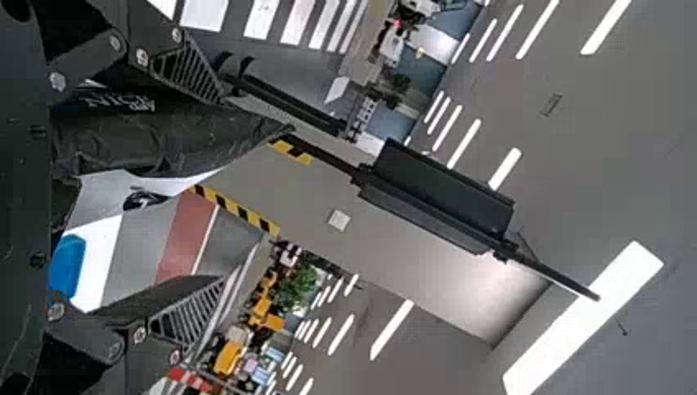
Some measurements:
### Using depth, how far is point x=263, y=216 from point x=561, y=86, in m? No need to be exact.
3.39 m

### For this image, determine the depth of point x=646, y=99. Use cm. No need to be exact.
245 cm

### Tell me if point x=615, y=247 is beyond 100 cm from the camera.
Yes

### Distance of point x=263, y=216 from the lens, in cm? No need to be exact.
253 cm

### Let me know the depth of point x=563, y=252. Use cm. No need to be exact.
251 cm

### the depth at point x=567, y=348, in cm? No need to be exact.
204 cm

